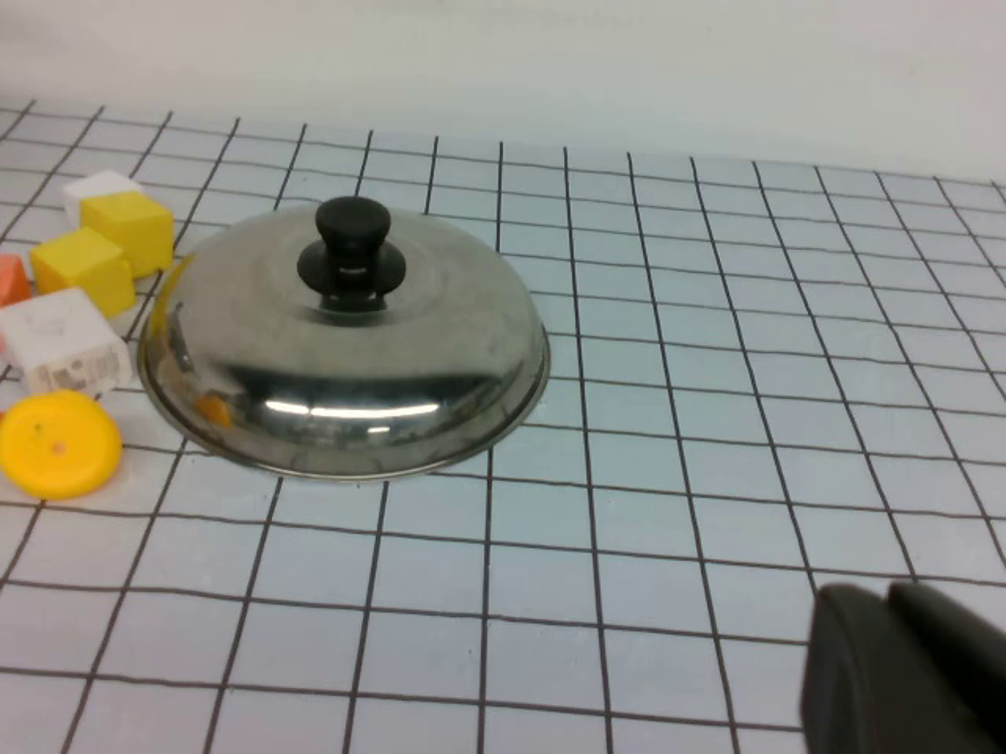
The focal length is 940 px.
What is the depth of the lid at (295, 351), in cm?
50.0
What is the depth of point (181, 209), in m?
0.623
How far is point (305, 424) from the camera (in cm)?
44.6
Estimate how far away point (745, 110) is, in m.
0.731
